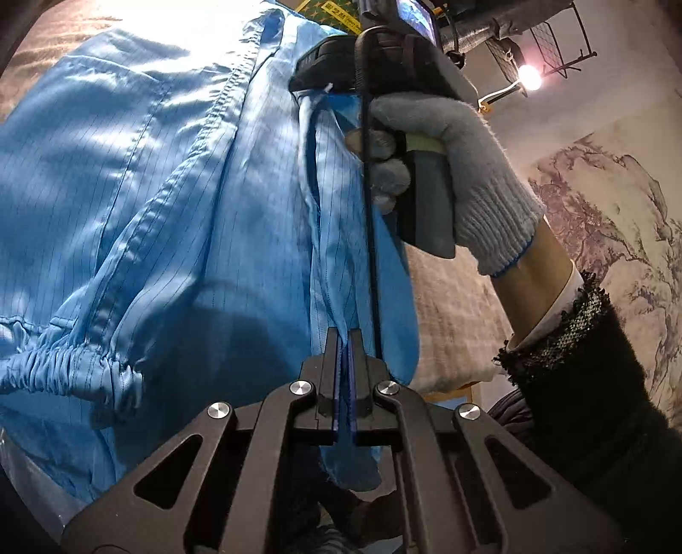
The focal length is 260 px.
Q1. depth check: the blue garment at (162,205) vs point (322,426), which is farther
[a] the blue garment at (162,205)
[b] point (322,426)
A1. a

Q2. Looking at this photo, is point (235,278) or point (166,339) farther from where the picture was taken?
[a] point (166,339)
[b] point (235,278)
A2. b

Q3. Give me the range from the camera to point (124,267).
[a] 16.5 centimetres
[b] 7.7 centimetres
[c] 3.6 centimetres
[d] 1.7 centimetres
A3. b

